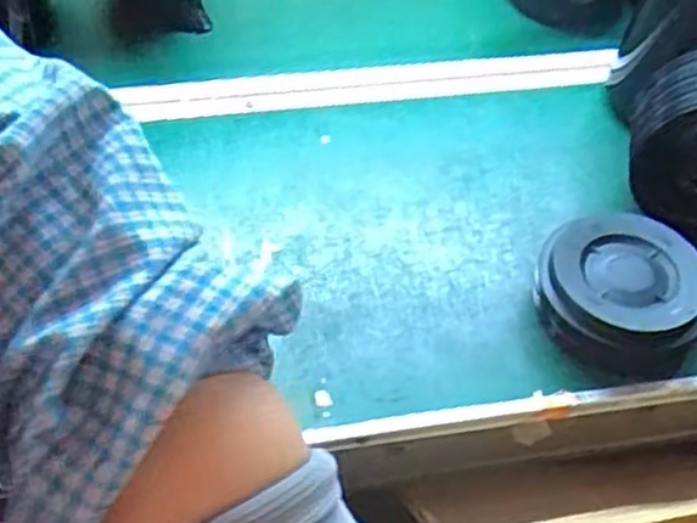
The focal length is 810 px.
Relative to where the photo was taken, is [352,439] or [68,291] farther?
[352,439]

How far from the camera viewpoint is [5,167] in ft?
0.742

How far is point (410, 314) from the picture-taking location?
618 mm

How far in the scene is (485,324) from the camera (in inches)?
24.44

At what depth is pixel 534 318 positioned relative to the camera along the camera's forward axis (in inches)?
24.86

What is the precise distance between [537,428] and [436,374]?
0.086m

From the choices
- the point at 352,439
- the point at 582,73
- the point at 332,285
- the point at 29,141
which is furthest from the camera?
the point at 582,73

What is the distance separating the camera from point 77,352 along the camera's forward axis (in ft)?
0.664

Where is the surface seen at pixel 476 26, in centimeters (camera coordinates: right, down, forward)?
(14.1, -26.0, 90.6)

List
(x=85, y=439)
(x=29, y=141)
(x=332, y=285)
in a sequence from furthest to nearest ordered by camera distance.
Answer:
(x=332, y=285), (x=29, y=141), (x=85, y=439)

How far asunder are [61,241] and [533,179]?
1.803 feet

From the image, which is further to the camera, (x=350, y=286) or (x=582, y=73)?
(x=582, y=73)

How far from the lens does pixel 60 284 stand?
21.9 cm

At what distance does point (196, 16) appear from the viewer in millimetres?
783

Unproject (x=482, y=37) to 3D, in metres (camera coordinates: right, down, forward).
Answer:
(0.147, -0.247, 0.903)

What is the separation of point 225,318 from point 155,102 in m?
0.566

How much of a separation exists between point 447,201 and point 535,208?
7.7cm

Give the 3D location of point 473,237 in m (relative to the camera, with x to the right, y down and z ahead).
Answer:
(0.102, -0.019, 0.669)

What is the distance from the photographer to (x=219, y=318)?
216 mm

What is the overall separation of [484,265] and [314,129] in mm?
201

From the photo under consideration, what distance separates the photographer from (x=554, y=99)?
79.4cm

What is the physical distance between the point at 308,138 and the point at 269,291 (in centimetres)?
51.0
